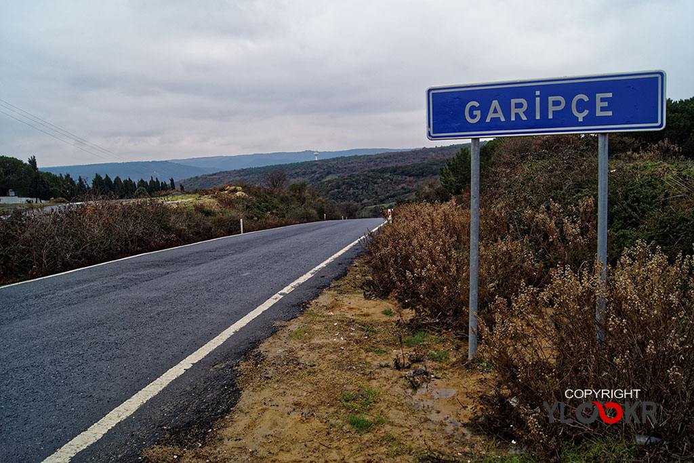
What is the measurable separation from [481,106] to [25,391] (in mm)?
4239

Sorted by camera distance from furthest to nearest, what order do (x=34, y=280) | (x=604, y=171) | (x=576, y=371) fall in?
(x=34, y=280) → (x=604, y=171) → (x=576, y=371)

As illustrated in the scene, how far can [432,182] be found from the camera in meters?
34.8

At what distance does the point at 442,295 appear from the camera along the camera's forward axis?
4621 millimetres

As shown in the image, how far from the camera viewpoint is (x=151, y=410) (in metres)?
3.13

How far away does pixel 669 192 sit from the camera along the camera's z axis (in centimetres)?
554

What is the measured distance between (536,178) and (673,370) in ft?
19.0

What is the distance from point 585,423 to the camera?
235 centimetres

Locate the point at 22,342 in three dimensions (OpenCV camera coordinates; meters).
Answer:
(-3.36, 1.15, 4.55)

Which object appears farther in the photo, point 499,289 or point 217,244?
point 217,244

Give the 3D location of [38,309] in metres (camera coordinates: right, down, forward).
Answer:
(-4.11, 1.04, 5.84)

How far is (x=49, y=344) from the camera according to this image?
447cm

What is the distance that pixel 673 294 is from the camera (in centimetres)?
278

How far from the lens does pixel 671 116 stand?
1063 centimetres

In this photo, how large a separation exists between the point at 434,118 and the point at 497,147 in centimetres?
1076

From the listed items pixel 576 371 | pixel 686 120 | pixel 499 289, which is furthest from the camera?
pixel 686 120

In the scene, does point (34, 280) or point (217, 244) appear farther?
point (217, 244)

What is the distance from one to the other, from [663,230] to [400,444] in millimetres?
4206

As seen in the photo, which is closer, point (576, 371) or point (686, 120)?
point (576, 371)

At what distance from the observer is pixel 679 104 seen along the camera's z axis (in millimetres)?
11477

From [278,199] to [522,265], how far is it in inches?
1250

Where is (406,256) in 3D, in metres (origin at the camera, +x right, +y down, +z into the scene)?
(0.82, 0.34, 5.96)

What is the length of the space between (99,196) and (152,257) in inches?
151
